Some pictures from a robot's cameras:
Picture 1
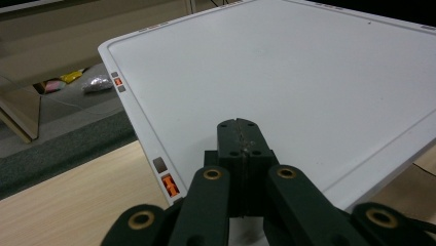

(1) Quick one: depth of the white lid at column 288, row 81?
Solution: 142 millimetres
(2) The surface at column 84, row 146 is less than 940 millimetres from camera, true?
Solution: no
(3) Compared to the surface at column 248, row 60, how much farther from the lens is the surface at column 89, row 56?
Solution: 1134 millimetres
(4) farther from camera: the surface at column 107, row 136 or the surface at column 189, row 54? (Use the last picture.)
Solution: the surface at column 107, row 136
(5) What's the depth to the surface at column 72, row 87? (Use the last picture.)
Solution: 1766 millimetres
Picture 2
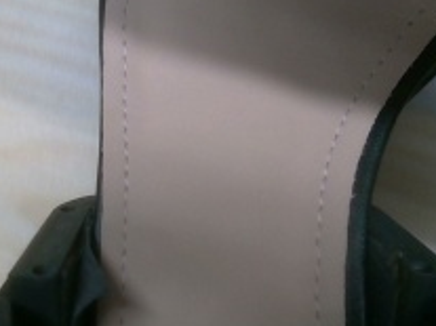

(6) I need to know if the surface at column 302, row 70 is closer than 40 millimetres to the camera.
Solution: no
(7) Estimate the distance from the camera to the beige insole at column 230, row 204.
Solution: 82 millimetres
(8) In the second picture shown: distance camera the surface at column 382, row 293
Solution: 79 millimetres
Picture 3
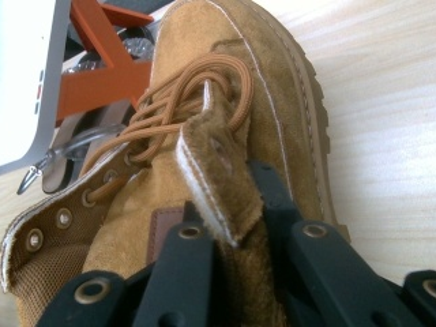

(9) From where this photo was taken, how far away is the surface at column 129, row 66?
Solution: 291 millimetres
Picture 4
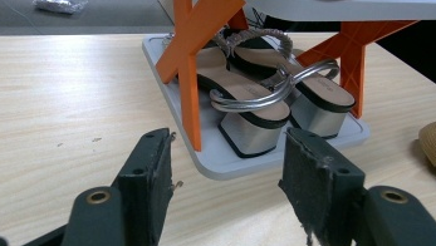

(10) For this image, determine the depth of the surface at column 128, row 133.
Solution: 277 millimetres
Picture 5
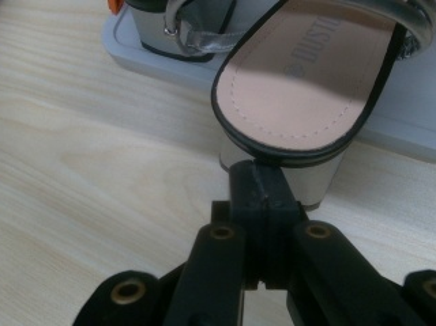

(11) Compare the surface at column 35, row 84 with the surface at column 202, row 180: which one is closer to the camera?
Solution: the surface at column 202, row 180
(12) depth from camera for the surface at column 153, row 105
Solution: 193 millimetres
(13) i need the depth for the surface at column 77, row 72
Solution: 214 millimetres
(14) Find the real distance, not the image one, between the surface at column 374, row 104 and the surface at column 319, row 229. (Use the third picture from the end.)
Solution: 221 millimetres
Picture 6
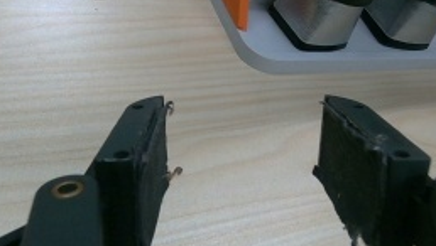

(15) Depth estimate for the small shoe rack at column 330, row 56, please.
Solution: 265 millimetres
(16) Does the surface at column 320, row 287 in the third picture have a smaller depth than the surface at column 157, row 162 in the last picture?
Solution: yes
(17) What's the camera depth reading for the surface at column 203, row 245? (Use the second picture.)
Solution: 81 millimetres
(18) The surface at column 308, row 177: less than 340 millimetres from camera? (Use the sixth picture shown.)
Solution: yes
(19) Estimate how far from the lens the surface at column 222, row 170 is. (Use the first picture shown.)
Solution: 71 millimetres
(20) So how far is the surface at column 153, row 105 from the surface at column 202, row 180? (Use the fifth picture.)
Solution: 61 millimetres
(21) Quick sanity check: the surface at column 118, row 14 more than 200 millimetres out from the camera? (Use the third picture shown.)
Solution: yes
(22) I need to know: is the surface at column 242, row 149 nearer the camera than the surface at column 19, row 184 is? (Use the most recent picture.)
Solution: no
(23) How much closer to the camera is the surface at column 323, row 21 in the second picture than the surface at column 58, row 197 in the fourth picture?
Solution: 127 millimetres
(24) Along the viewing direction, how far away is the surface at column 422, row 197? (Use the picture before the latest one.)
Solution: 146 millimetres
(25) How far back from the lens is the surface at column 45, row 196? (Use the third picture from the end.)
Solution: 211 millimetres
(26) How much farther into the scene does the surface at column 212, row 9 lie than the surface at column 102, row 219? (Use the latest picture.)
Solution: 213 millimetres
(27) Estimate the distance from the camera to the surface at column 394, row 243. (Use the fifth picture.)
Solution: 143 millimetres
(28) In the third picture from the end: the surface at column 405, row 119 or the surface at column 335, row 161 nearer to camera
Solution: the surface at column 335, row 161
